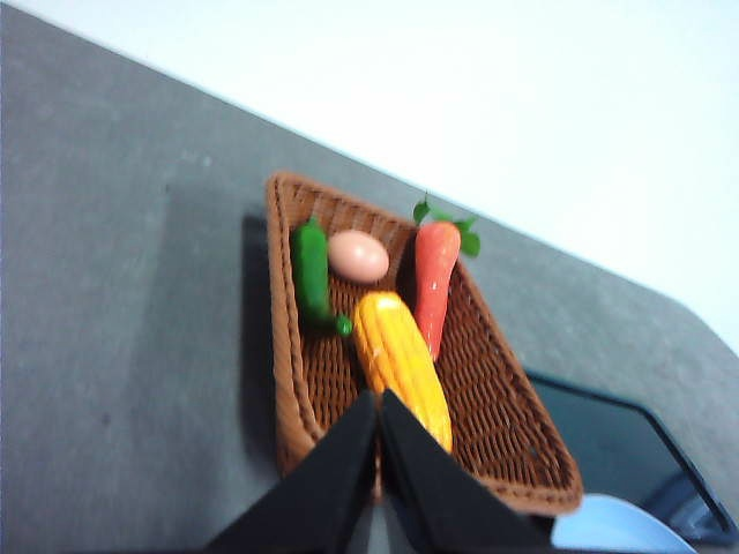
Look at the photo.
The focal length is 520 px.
**Question:** Are my jaws positioned on the right of the corn located at (402, 360)? (yes/no)
**Answer:** no

**Question:** How should the gripper move laterally to back off from the peach-coloured egg located at (358, 257): to the right or to the left?
**Answer:** right

**Question:** Give the sideways direction in the photo in which the carrot located at (435, 284) must be moved to align with the gripper.
**Answer:** left

**Question:** Which direction, right or left, gets the brown wicker basket located at (500, 449) over to the green vegetable located at (311, 271)?
**Answer:** left

**Question:** Which way does the green vegetable located at (311, 271) have to go in the picture to reach the corn located at (402, 360)? Up or down?
**Answer:** down

